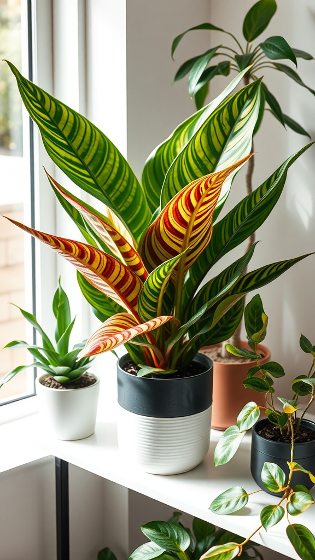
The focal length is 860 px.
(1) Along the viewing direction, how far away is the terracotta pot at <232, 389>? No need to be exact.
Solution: 155 centimeters.
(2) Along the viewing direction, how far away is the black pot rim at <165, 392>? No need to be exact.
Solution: 134 centimeters.
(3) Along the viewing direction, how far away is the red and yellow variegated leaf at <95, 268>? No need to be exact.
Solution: 128 centimeters.
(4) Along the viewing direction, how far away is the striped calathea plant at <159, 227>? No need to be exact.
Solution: 129 centimeters.
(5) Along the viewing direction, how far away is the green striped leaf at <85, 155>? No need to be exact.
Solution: 133 centimeters.
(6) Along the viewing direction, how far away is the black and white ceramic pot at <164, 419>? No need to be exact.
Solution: 135 centimeters.
